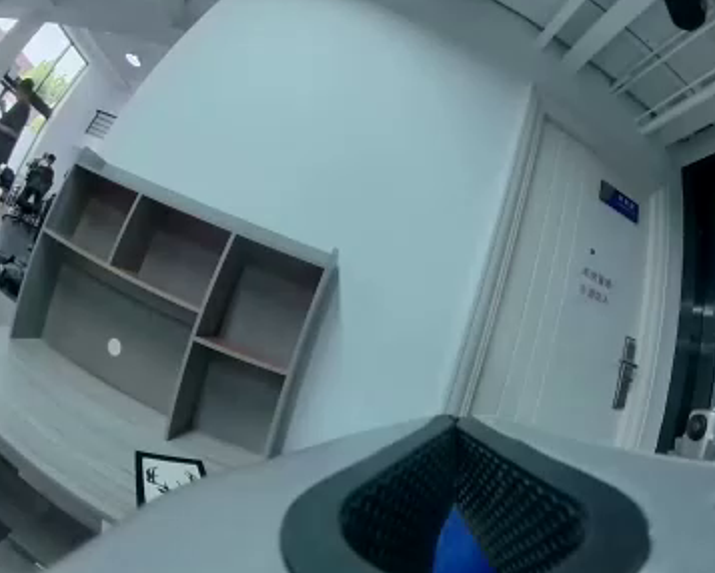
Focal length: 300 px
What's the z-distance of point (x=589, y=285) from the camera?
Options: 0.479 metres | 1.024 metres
1.024 metres
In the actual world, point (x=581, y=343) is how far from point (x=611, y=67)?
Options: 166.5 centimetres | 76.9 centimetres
166.5 centimetres
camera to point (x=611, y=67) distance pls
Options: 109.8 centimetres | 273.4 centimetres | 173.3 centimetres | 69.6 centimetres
109.8 centimetres
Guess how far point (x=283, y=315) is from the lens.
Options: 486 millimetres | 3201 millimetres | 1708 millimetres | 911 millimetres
911 millimetres
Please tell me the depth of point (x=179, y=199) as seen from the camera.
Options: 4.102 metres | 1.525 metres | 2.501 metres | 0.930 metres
0.930 metres
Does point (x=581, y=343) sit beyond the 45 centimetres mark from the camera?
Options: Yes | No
Yes
